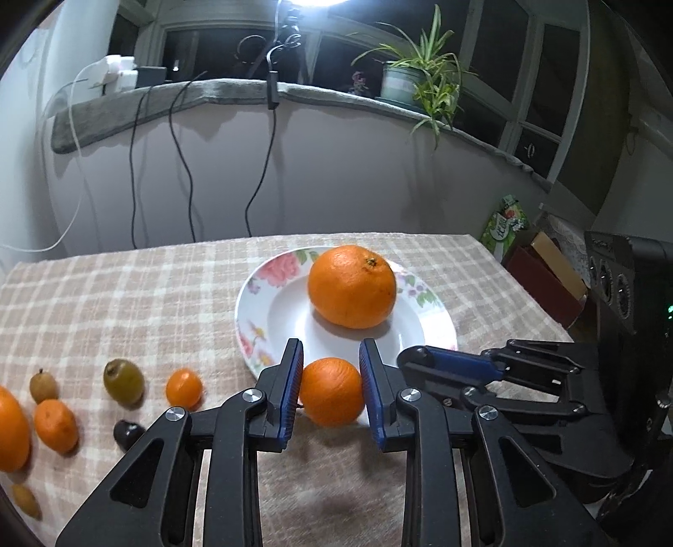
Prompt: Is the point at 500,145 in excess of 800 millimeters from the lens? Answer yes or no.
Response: yes

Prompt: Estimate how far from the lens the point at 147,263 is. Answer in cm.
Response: 23.1 centimeters

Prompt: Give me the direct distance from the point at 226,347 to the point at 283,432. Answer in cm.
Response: 13.5 centimeters

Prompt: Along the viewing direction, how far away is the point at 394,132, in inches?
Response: 17.8 inches

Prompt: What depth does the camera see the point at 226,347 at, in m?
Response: 0.185 meters

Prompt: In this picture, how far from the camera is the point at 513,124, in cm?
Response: 131.9 centimeters

